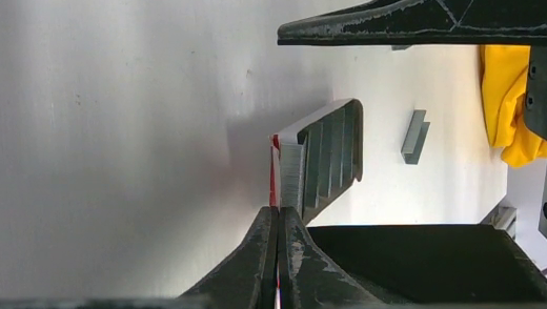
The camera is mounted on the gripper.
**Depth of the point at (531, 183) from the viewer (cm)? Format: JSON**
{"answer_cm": 66.9}

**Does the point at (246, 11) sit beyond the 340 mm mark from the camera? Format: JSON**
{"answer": false}

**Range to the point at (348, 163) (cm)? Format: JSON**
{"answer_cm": 19.3}

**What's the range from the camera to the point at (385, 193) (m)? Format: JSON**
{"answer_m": 0.268}

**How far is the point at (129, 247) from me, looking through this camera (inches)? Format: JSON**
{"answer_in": 4.9}

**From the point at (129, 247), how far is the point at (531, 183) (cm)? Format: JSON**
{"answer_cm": 69.2}

